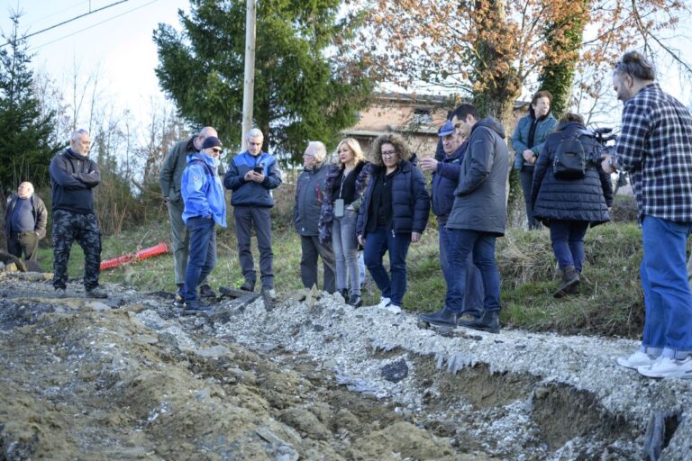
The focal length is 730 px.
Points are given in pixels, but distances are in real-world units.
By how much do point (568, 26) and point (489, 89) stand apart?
68.2 inches

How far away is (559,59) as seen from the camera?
41.2 ft

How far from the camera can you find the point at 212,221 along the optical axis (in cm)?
831

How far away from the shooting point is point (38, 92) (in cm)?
2981

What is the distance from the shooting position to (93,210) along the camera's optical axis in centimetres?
910

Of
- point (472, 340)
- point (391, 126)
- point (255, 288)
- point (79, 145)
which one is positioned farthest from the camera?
point (391, 126)

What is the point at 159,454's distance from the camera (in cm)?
363

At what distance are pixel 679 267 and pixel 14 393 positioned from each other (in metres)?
4.00

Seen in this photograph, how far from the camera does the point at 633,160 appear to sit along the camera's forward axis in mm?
4512

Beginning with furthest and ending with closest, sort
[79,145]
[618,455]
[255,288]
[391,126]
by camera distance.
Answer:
[391,126]
[255,288]
[79,145]
[618,455]

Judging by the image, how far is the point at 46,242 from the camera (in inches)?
814

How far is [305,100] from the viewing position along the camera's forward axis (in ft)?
58.4

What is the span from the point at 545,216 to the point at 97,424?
4820mm

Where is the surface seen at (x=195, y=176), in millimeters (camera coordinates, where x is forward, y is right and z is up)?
(8148, -1679, 610)

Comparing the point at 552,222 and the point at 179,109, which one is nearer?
the point at 552,222

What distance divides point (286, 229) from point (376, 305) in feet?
34.1

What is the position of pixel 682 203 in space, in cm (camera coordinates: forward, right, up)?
(433, 200, 16)

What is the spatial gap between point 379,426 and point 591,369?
55.0 inches

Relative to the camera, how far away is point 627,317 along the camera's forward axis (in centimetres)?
679

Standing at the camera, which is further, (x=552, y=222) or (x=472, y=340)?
(x=552, y=222)

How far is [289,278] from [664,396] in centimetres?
781

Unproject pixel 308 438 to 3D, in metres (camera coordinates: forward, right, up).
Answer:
(4.10, -0.21, -1.17)

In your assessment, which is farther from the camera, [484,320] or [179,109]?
[179,109]
